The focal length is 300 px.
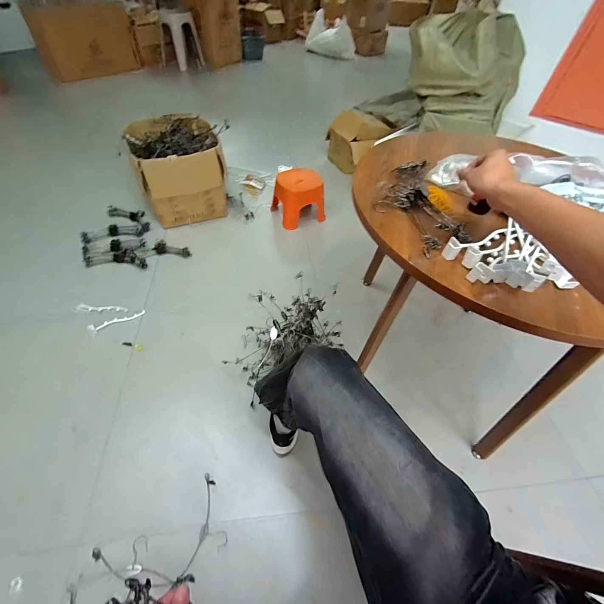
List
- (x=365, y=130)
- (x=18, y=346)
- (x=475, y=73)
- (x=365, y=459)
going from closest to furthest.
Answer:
(x=365, y=459), (x=18, y=346), (x=475, y=73), (x=365, y=130)

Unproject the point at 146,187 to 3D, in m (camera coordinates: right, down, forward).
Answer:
(-0.735, -0.543, 1.430)

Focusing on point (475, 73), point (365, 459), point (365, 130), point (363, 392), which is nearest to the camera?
point (365, 459)

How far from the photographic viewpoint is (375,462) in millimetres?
480

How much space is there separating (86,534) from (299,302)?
0.861m

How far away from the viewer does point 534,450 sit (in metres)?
0.960

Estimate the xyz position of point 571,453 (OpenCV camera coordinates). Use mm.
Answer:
(915, 515, 1027)

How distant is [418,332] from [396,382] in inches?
10.15

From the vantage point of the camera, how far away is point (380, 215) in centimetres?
65.0

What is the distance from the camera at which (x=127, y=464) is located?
920 mm

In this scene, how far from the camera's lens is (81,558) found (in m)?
0.764

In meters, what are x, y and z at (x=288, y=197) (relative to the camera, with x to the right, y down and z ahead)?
(-0.072, -0.559, 1.623)

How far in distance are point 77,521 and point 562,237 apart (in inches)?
54.27

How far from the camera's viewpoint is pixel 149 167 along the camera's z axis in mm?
1371

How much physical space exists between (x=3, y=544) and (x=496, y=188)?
136.3 cm

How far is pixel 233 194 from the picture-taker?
1.749 m

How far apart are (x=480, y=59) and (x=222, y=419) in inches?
75.37

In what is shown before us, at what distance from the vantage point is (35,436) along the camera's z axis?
0.941 metres

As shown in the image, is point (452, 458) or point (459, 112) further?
point (459, 112)

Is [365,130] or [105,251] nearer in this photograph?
[105,251]

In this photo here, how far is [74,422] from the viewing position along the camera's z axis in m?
1.025

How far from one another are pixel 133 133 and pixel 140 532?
1764 mm

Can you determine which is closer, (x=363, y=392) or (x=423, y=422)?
(x=363, y=392)
